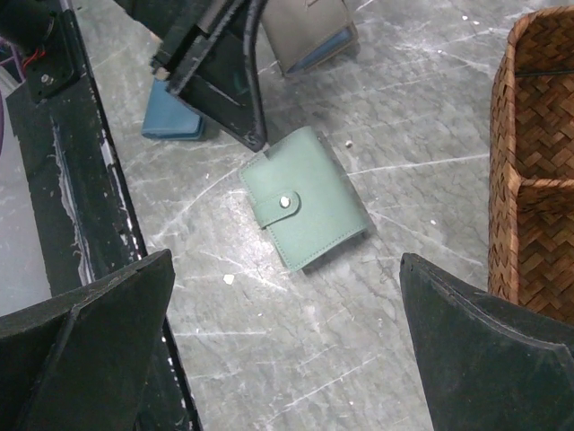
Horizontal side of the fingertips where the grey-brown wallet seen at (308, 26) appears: right
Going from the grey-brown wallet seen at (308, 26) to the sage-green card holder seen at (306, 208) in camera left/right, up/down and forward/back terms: 3 mm left, 167 mm down and 34 mm back.
